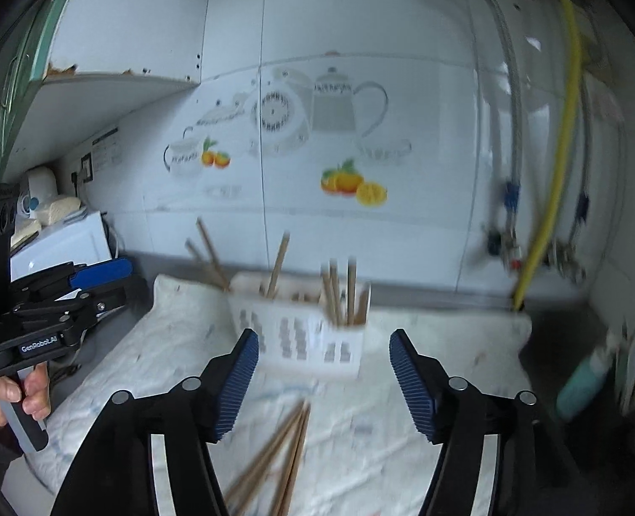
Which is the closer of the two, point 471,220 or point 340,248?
point 471,220

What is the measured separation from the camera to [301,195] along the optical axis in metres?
0.394

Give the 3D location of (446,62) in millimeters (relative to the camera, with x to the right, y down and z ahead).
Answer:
(177, -276, 252)

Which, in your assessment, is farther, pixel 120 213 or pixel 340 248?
pixel 120 213

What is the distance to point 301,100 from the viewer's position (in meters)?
0.333

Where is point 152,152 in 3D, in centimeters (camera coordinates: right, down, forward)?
(-34.8, -22.7, 43.4)

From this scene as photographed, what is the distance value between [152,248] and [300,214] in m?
0.403

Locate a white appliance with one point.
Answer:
[66, 239]

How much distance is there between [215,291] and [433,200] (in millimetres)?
417

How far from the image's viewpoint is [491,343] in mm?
358

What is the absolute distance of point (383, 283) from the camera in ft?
1.356

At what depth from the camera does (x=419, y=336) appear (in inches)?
15.27

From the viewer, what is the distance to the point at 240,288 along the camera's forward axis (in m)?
0.362

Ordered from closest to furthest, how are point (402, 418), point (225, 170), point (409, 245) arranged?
point (402, 418), point (409, 245), point (225, 170)

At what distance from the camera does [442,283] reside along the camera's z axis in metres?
0.385

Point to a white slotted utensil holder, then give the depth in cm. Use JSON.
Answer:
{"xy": [300, 327], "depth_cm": 32.3}

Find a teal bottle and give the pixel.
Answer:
[584, 382]

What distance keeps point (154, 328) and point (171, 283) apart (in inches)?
4.20

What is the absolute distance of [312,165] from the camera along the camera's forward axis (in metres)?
0.370

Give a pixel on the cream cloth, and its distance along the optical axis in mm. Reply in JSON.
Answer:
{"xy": [379, 445], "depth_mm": 254}

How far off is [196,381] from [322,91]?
0.377 metres
